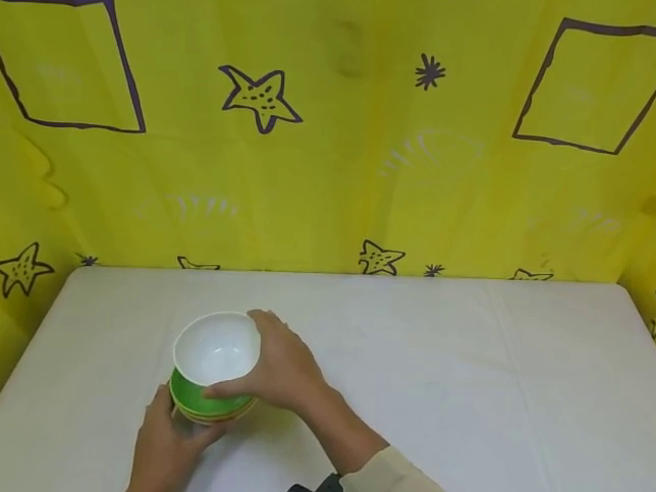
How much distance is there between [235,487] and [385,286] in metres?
0.398

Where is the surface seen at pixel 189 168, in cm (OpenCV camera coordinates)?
(-19.0, -12.0, 67.8)

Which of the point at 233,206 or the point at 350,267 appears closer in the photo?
the point at 233,206

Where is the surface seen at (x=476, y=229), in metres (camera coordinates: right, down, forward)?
(0.243, -0.030, 0.766)

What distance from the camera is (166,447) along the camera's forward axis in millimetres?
577

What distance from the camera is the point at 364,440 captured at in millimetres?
482

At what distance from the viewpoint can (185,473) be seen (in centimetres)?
59.3

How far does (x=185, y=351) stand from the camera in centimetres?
62.1

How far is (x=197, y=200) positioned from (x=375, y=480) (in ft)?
1.572

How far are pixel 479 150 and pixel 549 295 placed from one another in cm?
37.0

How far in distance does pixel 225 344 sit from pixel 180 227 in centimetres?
24.5

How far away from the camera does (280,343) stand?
56.8 centimetres

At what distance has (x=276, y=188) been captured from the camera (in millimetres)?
709

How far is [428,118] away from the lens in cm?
59.9

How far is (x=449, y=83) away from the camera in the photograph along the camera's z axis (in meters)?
0.554

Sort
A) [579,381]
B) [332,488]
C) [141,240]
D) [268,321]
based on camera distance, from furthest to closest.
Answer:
[141,240]
[579,381]
[268,321]
[332,488]

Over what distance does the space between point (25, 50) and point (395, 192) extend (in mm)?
482

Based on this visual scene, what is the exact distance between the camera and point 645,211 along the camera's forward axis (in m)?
0.712

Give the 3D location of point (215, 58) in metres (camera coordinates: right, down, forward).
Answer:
(-0.129, -0.240, 0.554)

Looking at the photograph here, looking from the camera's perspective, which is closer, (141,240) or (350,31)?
(350,31)

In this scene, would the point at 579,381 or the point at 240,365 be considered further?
the point at 579,381

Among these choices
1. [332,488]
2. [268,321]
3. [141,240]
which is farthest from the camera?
[141,240]

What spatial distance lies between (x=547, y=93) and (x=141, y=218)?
60.4cm
